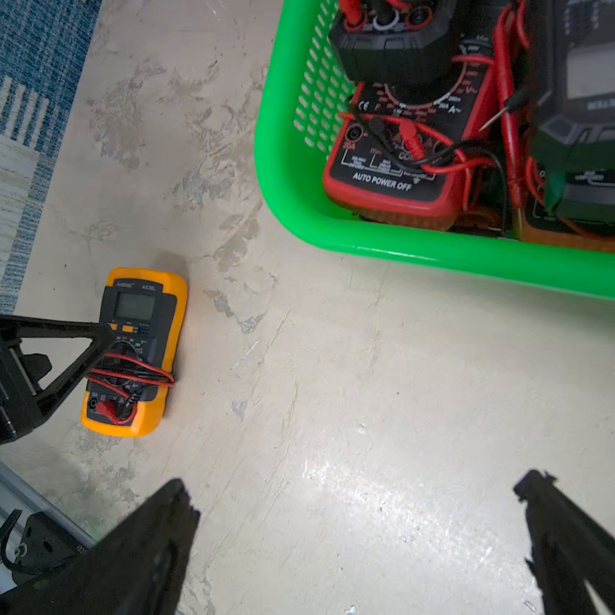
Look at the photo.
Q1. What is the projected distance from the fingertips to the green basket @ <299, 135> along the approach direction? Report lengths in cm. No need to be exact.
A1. 18 cm.

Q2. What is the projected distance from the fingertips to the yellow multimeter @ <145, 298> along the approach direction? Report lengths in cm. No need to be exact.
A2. 23 cm.

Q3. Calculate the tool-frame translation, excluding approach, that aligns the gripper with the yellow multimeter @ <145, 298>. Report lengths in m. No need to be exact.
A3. Move the gripper 0.20 m to the left and 0.05 m down.

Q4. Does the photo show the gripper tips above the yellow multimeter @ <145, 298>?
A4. No.

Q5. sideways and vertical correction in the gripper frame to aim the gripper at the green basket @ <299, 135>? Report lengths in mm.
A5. The in-plane displacement from the gripper axis to the green basket @ <299, 135> amounts to 39 mm to the left and 79 mm up.

